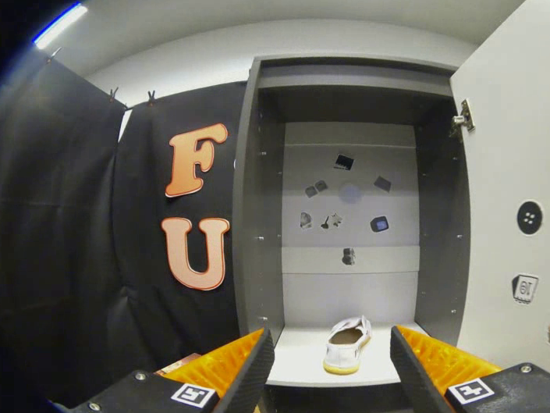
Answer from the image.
Q: For the grey shoe cabinet seen at x=252, y=192 and the spot at x=388, y=117, which is farther from the camera?
(A) the spot at x=388, y=117
(B) the grey shoe cabinet seen at x=252, y=192
A: A
Q: For the white shoe seen at x=348, y=343 and the metal hinge seen at x=465, y=117, which is farther from the camera?
(A) the metal hinge
(B) the white shoe
A: B
Q: For the spot at x=335, y=240 and the spot at x=122, y=272, which is farther from the camera?
(A) the spot at x=335, y=240
(B) the spot at x=122, y=272
A: B
Q: For the spot at x=408, y=183 and the spot at x=372, y=106, which is farther from the camera?
(A) the spot at x=408, y=183
(B) the spot at x=372, y=106
A: A
Q: For the spot at x=419, y=316 and the spot at x=260, y=303, which is farther from the camera?
(A) the spot at x=419, y=316
(B) the spot at x=260, y=303
A: A
Q: Distance from the grey shoe cabinet seen at x=252, y=192 to the white shoe seen at x=348, y=343?
(A) 0.642 metres
(B) 0.343 metres
A: B
Q: Give an estimate of the distance between the metal hinge seen at x=465, y=117 and the spot at x=419, y=316.
(A) 0.525 metres
(B) 0.756 metres
A: A
